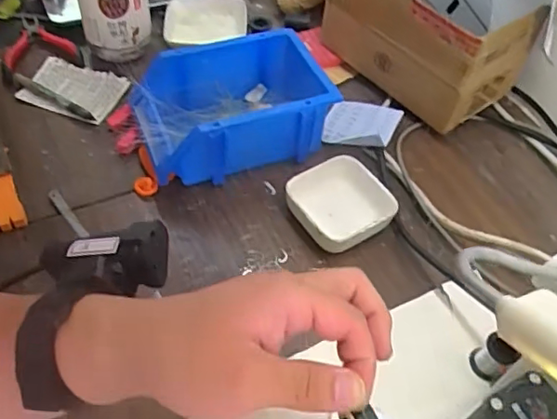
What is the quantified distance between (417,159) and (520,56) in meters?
0.151

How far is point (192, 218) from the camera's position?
540mm

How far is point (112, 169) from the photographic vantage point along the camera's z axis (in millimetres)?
555

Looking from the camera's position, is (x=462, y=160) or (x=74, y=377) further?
(x=462, y=160)

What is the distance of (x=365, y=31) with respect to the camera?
25.06 inches

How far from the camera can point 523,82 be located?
2.233ft

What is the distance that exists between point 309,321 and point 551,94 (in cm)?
54.1

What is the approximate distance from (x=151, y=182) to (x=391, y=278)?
238 millimetres

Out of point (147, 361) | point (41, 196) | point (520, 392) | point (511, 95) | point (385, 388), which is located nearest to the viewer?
point (147, 361)

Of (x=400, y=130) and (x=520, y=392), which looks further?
(x=400, y=130)

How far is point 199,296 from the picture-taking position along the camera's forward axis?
12.13 inches

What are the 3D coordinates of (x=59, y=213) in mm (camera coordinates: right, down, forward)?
(-200, 4, 523)

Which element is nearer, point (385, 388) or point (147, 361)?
point (147, 361)

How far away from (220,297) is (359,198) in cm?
26.3

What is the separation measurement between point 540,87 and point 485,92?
0.106m

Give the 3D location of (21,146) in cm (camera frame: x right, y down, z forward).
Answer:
(-25.3, -6.2, 56.1)

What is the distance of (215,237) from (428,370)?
8.39 inches

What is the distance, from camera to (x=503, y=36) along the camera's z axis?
0.560m

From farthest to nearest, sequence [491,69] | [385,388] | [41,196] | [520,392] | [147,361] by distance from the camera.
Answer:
1. [491,69]
2. [41,196]
3. [385,388]
4. [520,392]
5. [147,361]

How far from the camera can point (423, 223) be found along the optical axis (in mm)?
560

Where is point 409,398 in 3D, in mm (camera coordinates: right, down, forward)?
(102, 148, 462)

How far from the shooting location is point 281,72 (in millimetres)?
611

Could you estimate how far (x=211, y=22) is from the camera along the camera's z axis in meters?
0.710
